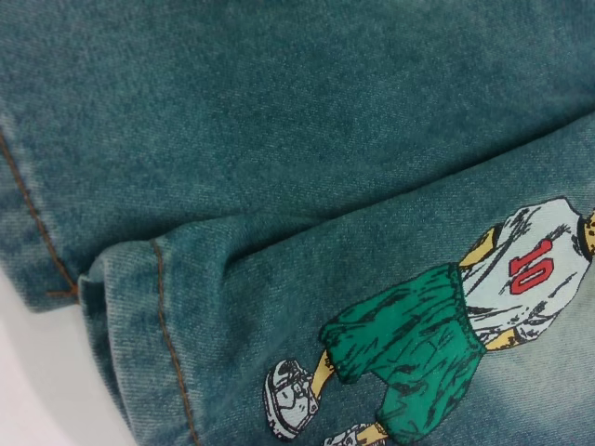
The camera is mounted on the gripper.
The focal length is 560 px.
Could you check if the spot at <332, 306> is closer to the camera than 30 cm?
Yes
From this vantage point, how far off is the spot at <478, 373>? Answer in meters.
0.214 m
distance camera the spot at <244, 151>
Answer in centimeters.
19.0 cm
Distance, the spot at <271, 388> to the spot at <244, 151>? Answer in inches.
3.1 in
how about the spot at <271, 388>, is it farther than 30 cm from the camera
No
